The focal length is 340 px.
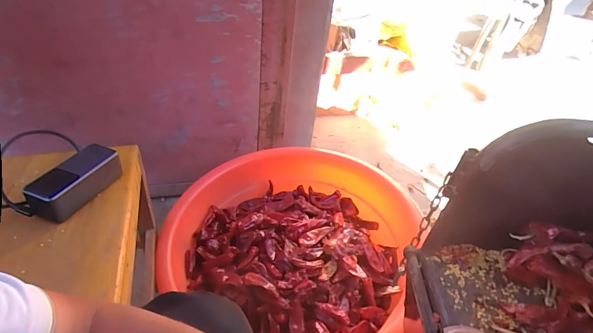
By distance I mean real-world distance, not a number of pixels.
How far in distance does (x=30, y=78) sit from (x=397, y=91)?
1.241 m

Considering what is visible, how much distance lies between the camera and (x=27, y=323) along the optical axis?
256 millimetres

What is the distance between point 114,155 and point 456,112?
1519 millimetres

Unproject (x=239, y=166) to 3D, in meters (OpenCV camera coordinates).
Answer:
(-0.153, 0.001, 0.925)

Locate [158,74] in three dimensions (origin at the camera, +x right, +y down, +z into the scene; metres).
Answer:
(-0.331, -0.221, 0.825)

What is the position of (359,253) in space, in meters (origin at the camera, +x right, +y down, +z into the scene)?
(0.142, 0.197, 0.777)

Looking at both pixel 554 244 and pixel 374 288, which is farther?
pixel 374 288

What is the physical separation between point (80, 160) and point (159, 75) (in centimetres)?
37.5

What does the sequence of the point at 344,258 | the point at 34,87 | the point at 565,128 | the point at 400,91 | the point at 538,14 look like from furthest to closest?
1. the point at 538,14
2. the point at 400,91
3. the point at 34,87
4. the point at 344,258
5. the point at 565,128

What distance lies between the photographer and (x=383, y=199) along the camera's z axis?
865 millimetres

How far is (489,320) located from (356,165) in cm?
53.8

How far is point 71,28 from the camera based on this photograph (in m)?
0.752

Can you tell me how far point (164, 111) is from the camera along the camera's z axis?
89.2 centimetres

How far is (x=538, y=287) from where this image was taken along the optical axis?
44.7 cm

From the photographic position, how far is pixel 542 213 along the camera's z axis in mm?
450

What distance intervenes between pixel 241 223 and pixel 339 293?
273 millimetres

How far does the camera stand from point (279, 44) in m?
0.874

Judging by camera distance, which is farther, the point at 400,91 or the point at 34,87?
the point at 400,91

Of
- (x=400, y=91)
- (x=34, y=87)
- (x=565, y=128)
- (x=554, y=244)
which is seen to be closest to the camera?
(x=565, y=128)

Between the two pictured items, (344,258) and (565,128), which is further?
(344,258)

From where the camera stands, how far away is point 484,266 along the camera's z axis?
1.528 ft

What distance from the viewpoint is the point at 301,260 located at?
716 millimetres

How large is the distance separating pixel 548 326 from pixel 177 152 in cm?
89.5
